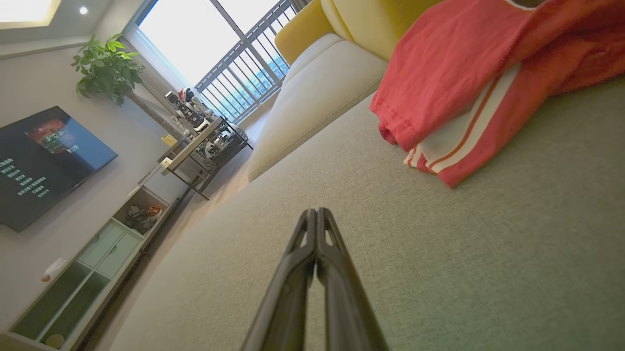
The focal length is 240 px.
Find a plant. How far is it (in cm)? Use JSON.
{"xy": [107, 66], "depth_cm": 275.5}
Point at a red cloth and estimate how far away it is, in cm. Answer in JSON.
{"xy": [471, 38], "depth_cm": 18.8}
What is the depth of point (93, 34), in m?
3.204
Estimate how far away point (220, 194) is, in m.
2.178
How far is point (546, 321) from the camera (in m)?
0.118
